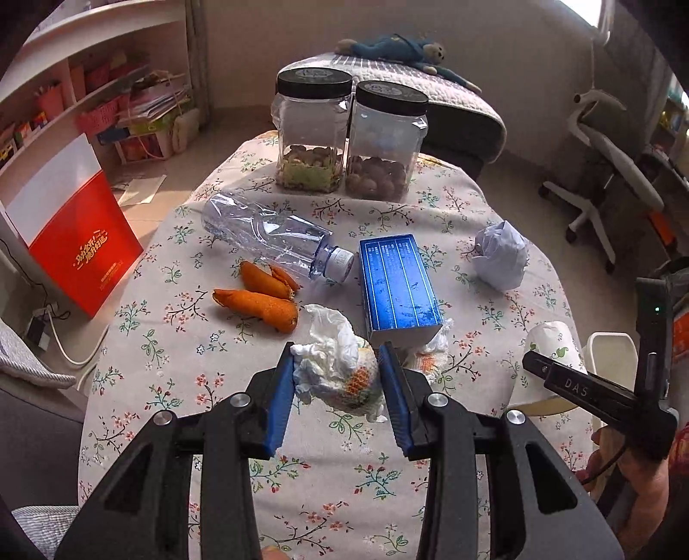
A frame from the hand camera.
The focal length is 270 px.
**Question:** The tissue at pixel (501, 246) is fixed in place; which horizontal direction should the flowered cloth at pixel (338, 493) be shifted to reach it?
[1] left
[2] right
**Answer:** 2

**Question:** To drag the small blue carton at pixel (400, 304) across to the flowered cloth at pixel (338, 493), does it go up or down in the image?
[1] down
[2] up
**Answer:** 1

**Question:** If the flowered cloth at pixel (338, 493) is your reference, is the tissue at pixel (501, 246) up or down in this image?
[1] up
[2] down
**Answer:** 1

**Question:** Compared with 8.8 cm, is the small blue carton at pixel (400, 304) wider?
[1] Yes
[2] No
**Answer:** 2

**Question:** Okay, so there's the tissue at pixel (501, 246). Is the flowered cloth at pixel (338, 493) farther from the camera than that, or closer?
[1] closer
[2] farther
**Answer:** 1

